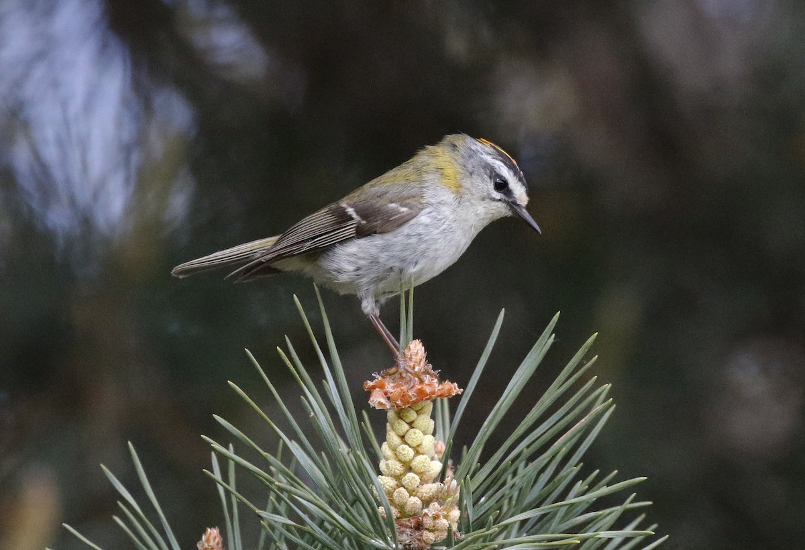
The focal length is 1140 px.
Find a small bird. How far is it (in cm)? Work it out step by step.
Location: (390, 227)
Opposite edges: (174, 276), (522, 176)
Apparent size = √((522 - 174)² + (276 - 176)²) = 362 px
Physical size ≈ 8.7 cm
Distance from the camera = focal length × physical size / apparent size = 1140 × 8.7 / 362 = 27.4 cm
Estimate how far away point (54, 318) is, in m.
0.245
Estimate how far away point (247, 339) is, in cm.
25.6
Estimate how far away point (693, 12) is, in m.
0.271
